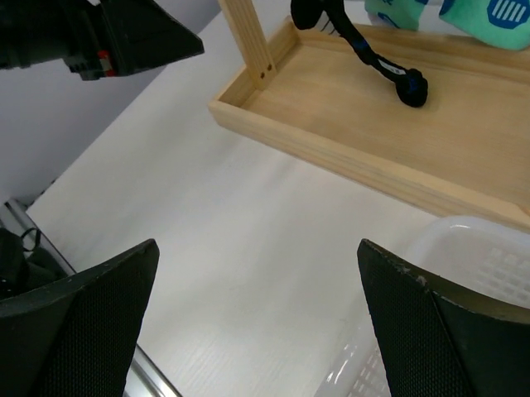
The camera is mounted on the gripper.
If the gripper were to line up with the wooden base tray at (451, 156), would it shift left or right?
right
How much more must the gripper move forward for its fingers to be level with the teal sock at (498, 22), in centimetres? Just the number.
32.2
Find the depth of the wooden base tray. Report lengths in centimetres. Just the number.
39.4
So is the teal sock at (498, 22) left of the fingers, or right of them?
right
